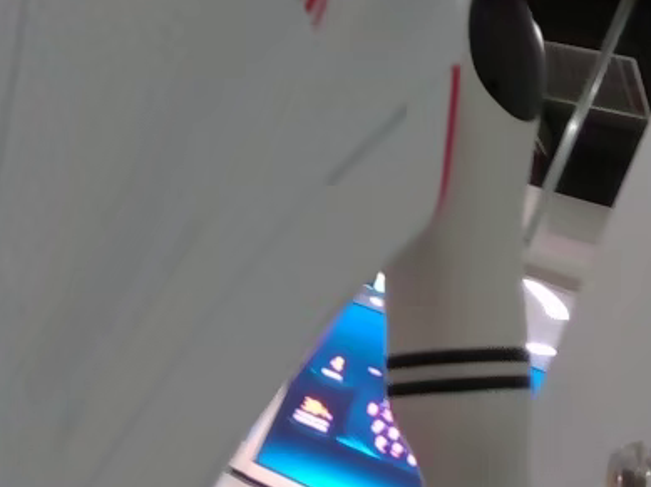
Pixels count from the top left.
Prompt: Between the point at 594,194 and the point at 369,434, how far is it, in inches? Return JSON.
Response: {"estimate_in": 67.0}

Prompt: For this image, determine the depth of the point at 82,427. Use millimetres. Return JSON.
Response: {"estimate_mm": 258}

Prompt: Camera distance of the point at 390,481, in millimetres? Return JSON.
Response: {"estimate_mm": 4576}

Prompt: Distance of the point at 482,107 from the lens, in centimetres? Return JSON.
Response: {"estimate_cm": 43.5}

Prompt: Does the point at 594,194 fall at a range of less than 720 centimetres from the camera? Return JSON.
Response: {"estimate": true}

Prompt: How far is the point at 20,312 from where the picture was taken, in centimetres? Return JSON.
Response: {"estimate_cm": 22.4}

